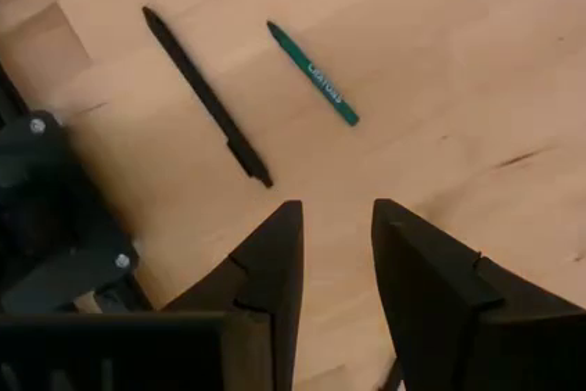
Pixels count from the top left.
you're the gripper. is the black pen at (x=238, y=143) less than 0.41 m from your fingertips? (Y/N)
Y
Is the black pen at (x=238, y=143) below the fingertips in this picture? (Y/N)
N
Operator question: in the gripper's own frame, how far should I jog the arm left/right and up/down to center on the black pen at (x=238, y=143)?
left 0.049 m / down 0.049 m
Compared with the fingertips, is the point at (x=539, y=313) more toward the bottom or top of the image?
bottom
